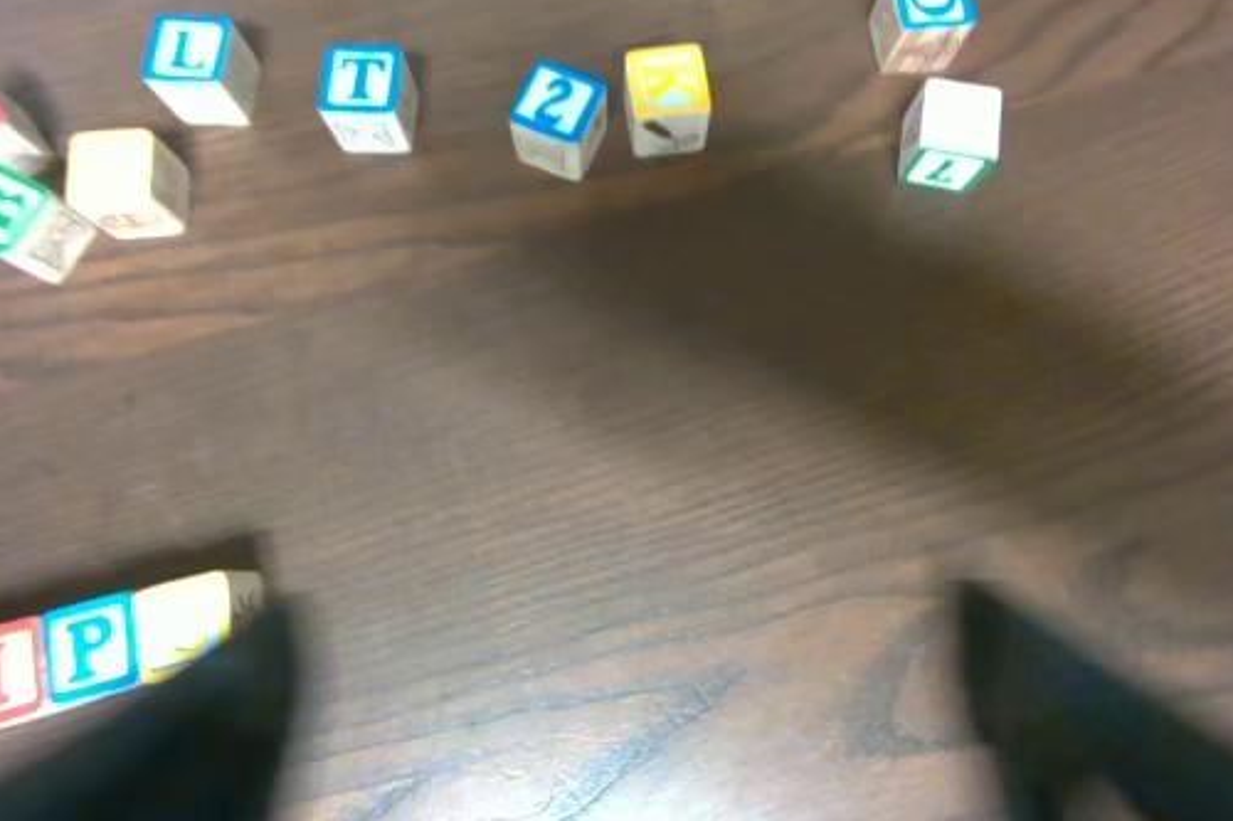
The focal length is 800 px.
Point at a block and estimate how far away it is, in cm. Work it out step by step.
Pixel: (921, 16)
Edge pixels: (871, 18), (975, 18)
Apparent size = 975 - 871 = 104 px
Actual size ≈ 4.1 cm
Depth = focal length * actual size / apparent size = 800 * 4.1 / 104 = 31.5 cm
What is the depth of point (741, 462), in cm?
30.2
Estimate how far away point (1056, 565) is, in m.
0.293
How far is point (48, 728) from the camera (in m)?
0.064
